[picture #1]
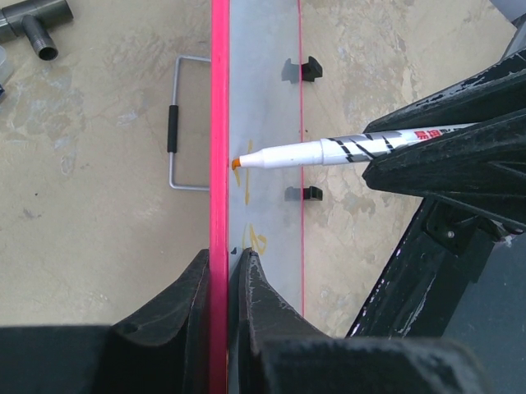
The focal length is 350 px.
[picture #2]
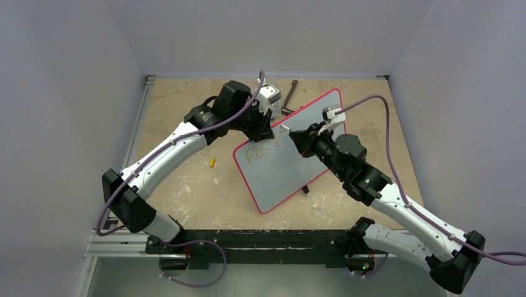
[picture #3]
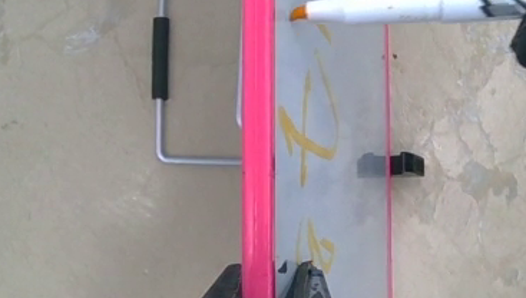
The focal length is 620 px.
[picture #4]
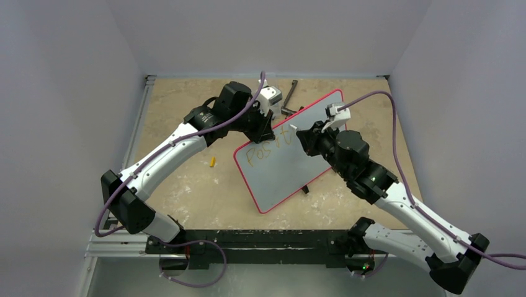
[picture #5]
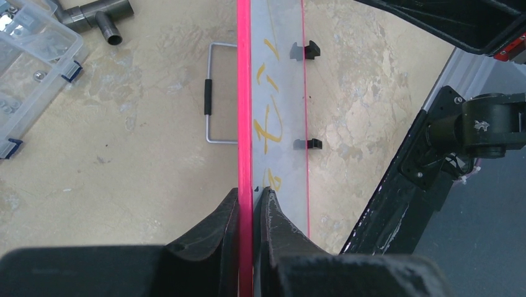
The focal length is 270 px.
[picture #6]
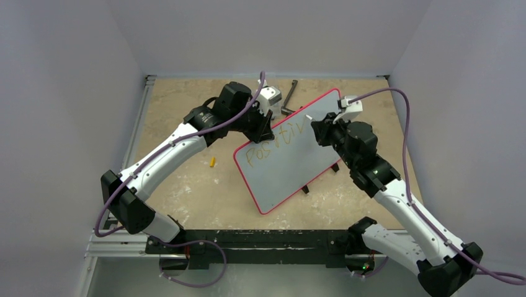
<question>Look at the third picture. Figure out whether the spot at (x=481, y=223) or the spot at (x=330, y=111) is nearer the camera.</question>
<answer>spot at (x=330, y=111)</answer>
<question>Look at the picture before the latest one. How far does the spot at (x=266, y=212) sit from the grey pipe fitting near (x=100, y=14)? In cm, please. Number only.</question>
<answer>37.8</answer>
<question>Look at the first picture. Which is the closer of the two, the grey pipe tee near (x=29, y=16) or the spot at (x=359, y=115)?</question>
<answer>grey pipe tee near (x=29, y=16)</answer>
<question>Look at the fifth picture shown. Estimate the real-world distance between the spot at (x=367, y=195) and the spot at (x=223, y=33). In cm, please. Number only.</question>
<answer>34.8</answer>
